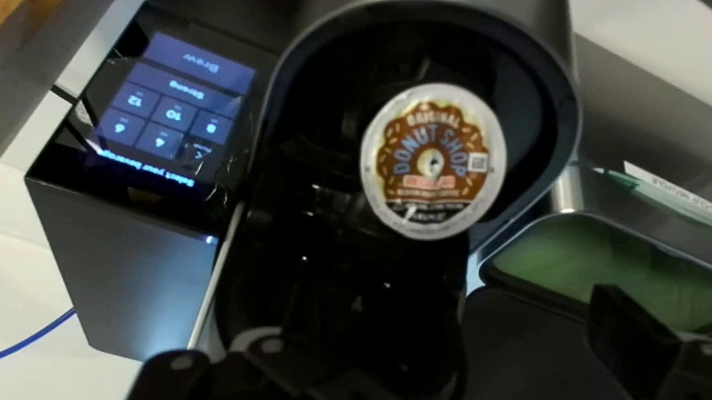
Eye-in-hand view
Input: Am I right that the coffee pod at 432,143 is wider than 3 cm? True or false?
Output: True
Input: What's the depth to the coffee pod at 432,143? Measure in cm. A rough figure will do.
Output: 16
